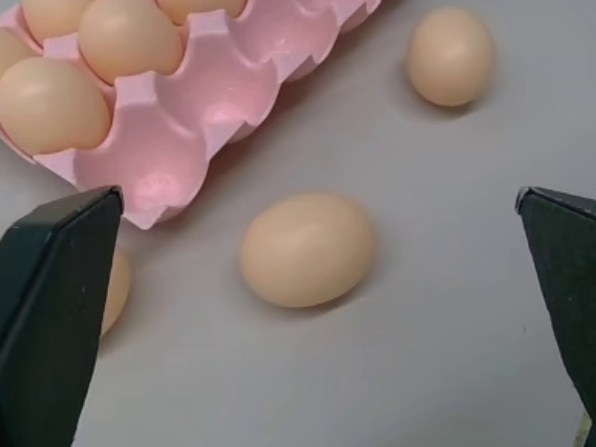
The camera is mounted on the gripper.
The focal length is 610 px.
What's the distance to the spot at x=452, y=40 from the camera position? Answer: 0.26 m
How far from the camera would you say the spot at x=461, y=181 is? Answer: 0.25 m
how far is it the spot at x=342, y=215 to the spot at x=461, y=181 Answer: 0.07 m
